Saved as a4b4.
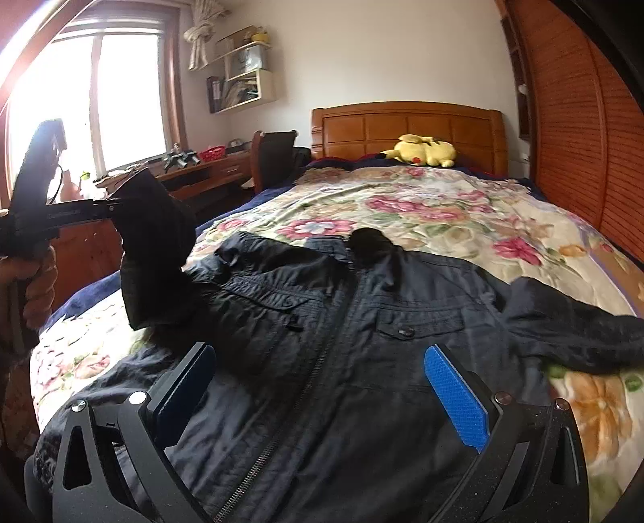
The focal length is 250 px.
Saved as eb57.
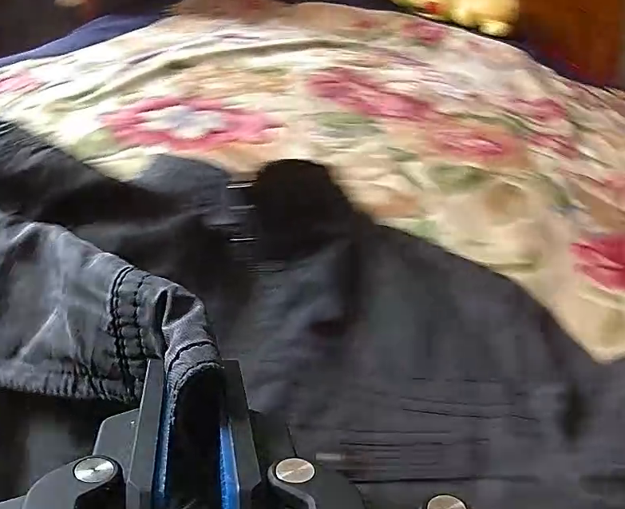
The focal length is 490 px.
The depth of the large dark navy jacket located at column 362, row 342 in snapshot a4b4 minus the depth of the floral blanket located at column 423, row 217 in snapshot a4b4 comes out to -0.4 metres.
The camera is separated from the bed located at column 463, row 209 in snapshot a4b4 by 0.7 metres.
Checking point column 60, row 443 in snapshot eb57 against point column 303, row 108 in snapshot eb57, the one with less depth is point column 60, row 443 in snapshot eb57.
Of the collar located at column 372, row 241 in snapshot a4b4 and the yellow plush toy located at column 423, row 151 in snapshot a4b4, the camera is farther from the yellow plush toy.
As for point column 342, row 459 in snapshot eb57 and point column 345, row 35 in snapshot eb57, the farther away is point column 345, row 35 in snapshot eb57.
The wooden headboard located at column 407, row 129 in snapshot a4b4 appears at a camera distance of 1.5 metres.
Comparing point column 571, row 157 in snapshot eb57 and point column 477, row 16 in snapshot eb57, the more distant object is point column 477, row 16 in snapshot eb57.
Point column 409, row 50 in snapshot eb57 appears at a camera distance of 1.2 metres.
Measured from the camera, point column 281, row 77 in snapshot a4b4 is 1.6 metres away.
